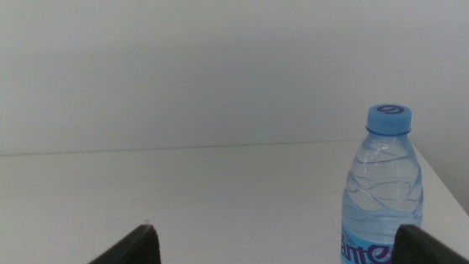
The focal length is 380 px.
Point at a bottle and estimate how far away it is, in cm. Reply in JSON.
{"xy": [382, 199], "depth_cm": 29.1}
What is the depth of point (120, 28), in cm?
57.3
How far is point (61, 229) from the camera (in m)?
0.43
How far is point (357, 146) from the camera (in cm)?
62.6
